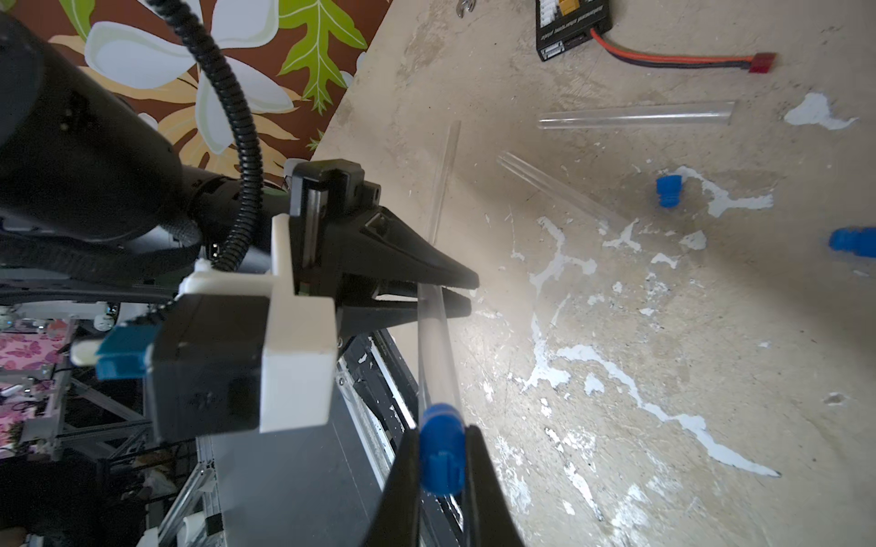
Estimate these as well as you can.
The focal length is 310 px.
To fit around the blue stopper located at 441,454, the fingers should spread 12 mm.
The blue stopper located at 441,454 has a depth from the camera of 81 mm.
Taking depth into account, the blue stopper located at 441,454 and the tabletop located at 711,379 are 231 mm apart.
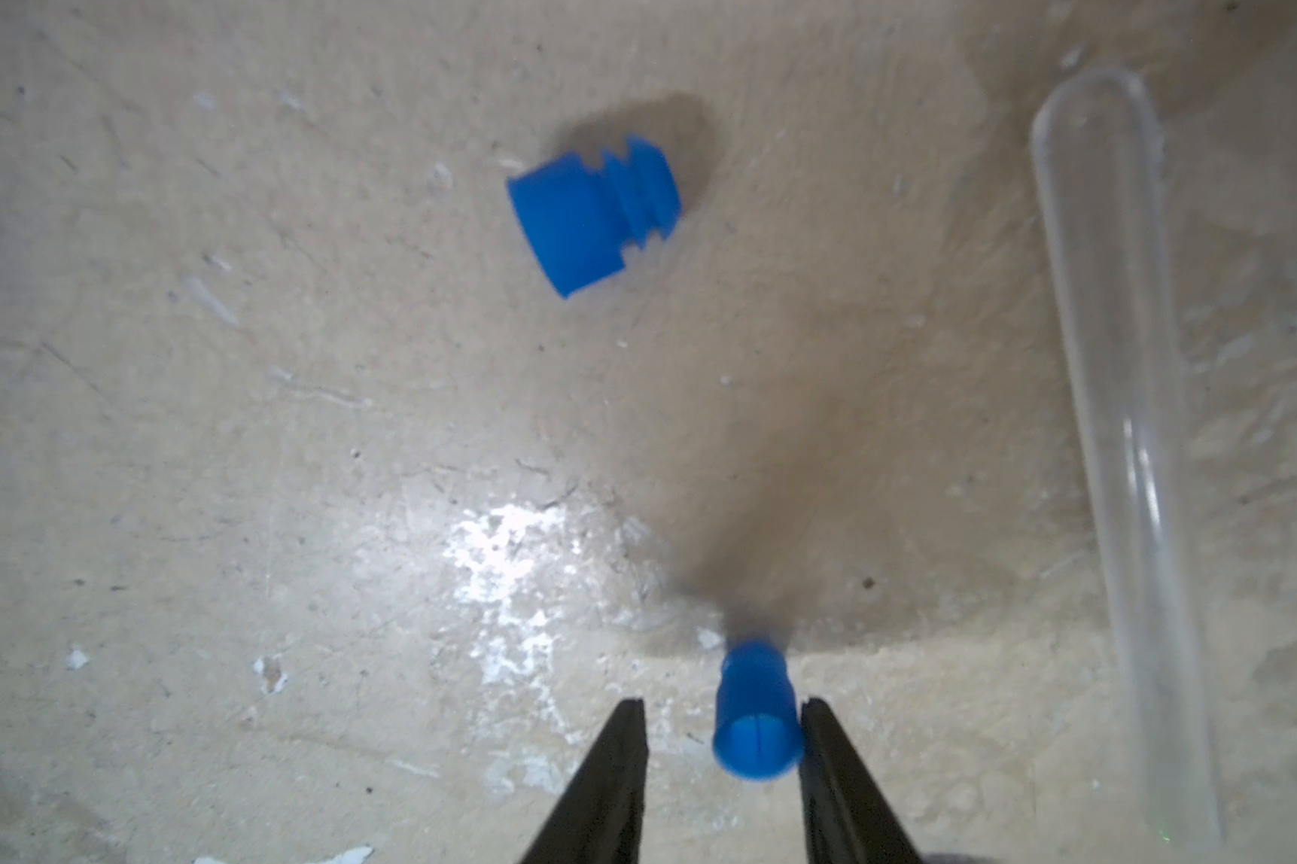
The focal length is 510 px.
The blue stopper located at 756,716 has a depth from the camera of 89 mm.
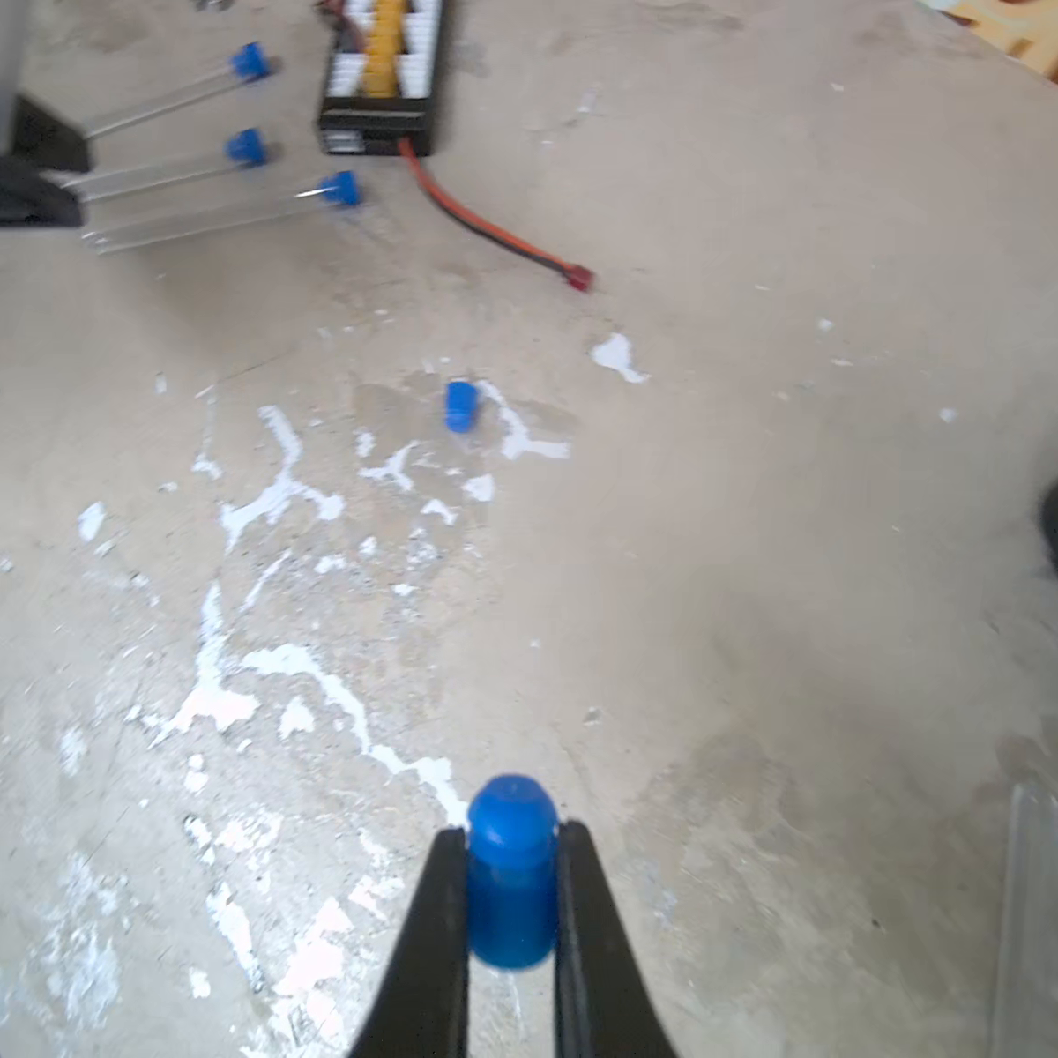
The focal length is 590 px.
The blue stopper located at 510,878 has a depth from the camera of 84 mm.
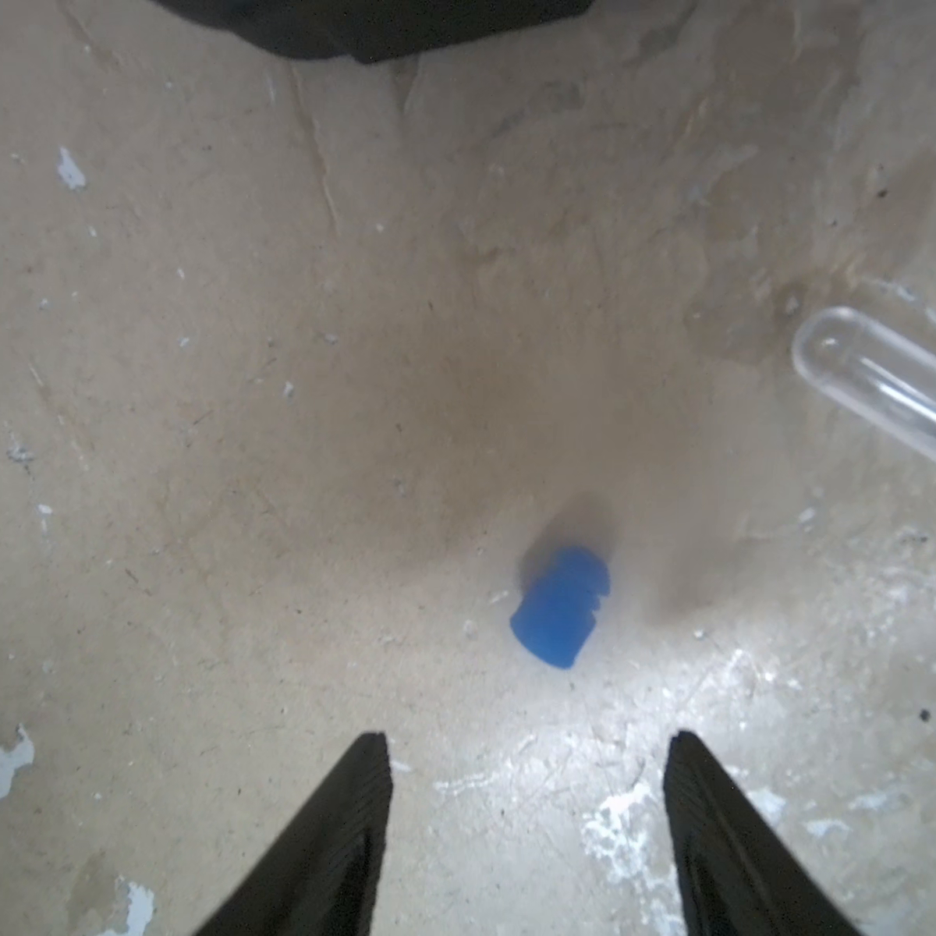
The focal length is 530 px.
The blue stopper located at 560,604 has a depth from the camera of 106 mm.
